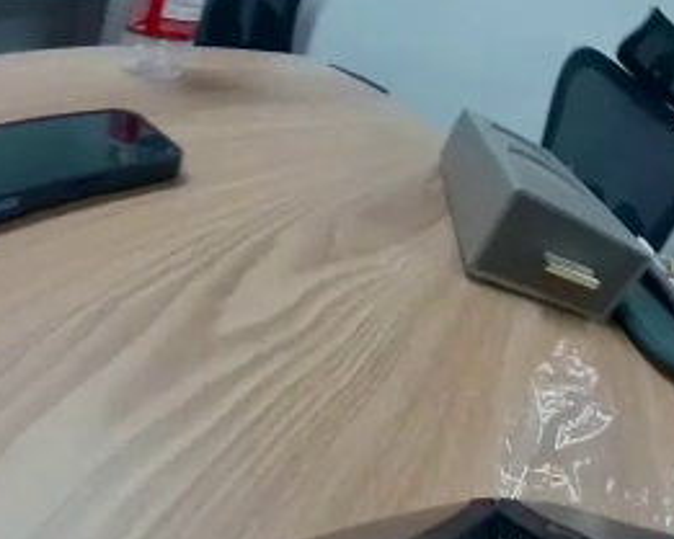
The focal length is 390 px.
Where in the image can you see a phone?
(14, 174)

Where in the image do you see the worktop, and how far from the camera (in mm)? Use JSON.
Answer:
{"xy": [169, 411], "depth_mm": 120}

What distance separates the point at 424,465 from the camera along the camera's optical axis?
12.2cm

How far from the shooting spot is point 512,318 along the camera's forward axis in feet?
0.698

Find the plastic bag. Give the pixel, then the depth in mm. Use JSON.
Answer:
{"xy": [566, 411], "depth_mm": 159}

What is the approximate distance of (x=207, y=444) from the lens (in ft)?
0.374

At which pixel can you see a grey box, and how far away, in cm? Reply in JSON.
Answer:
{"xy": [533, 217], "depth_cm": 20.4}

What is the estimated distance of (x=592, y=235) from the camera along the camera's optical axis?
203mm

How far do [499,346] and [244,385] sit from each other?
126 millimetres

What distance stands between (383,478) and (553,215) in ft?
0.566

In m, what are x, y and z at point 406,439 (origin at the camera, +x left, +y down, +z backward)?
(-0.022, 0.060, -0.130)

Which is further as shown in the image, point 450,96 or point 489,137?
point 450,96

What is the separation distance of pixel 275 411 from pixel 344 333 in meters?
0.049

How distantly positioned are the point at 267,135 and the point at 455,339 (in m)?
0.229

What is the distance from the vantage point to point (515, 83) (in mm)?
1186

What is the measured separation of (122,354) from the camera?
13.2 centimetres

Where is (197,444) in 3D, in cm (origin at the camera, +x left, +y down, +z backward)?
(4.3, 5.0, -11.3)

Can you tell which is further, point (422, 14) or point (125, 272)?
point (422, 14)

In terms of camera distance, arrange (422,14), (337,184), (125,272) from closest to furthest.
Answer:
(125,272) → (337,184) → (422,14)

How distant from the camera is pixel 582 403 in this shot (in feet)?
0.542

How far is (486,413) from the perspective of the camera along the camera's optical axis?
14.7 cm
